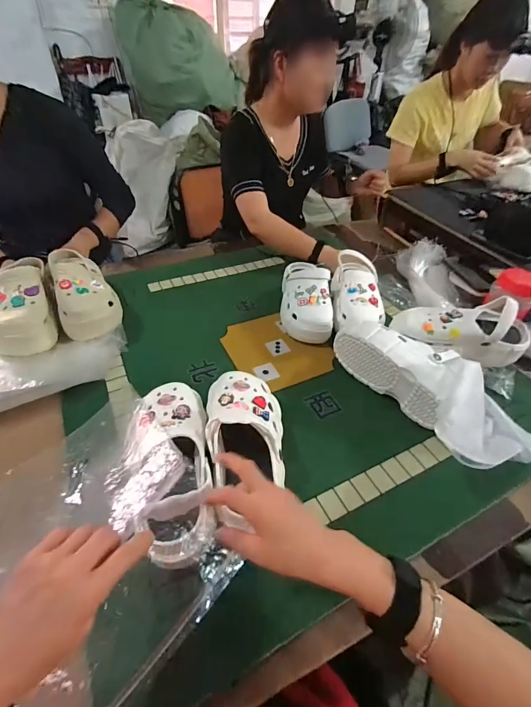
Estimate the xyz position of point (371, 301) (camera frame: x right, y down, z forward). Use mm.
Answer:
(239, -119, 763)

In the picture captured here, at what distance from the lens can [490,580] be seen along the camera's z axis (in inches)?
21.63

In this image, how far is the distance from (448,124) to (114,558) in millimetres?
1713

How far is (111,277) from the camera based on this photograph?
0.895 metres

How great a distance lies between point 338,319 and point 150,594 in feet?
1.949

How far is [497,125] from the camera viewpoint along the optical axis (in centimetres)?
141.9

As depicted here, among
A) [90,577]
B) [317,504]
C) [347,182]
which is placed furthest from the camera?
[347,182]

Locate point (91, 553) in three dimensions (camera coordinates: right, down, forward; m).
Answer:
(-0.137, 0.157, 0.271)

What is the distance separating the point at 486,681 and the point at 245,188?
3.608 feet

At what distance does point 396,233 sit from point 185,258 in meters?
0.759

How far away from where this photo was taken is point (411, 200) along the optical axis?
4.059 ft

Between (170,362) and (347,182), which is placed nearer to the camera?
(170,362)

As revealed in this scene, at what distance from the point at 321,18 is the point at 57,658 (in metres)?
1.277

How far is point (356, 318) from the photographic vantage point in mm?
739

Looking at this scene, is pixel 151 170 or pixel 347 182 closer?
pixel 347 182

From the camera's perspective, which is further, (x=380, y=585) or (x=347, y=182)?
(x=347, y=182)

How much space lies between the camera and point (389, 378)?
626 mm

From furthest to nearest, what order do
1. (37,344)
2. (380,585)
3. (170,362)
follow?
(170,362), (37,344), (380,585)

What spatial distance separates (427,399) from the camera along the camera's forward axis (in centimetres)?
57.3

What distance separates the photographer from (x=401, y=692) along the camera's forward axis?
527mm

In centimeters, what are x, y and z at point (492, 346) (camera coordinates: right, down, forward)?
(44.5, -1.6, 67.4)

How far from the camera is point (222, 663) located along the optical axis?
14.71 inches

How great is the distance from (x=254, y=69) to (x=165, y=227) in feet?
5.248
